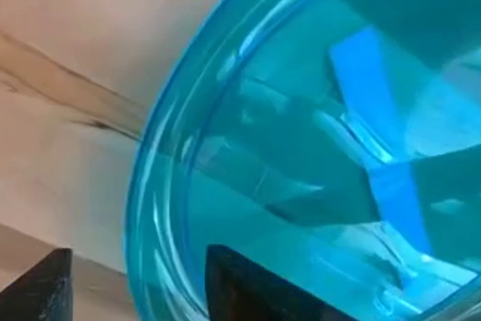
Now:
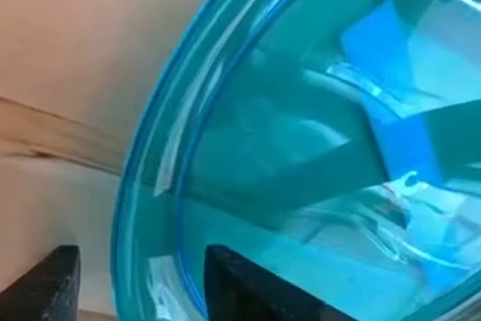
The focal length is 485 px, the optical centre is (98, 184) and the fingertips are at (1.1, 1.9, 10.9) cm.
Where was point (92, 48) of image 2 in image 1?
[149, 41]
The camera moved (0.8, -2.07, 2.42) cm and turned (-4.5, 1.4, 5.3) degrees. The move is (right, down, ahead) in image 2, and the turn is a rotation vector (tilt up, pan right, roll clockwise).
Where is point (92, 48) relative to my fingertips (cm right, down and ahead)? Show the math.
Match in image 1: (149, 41)
Lens distortion: small
With the camera's turn undone = (149, 41) rotated by (4.5, -1.4, -5.3) degrees = (123, -5)
Disparity in y = -5 - 48 = -53 px
Pixels from centre = -5 - 184 = -189 px
Depth = (focal length × move down - pixels from centre × move ahead) / disparity = (485 × (-2.07) - (-189) × 2.42) / (-53) = (-1003.95 - (-457.38)) / (-53) = -546.57 / (-53) = 10.3 cm
Right of the camera = (x - centre x) × depth / focal length = (92 - 98) × 10.3 / 485 = -0.1 cm
Down from the camera = (y - centre y) × depth / focal length = (48 - 184) × 10.3 / 485 = -2.9 cm
From the fingertips = (right, down, depth) - fingertips = (-0.1, -2.9, 10.3) - (1.1, 1.9, 10.9) = (-1.2, -4.8, -0.6) cm
Between the fingers? no
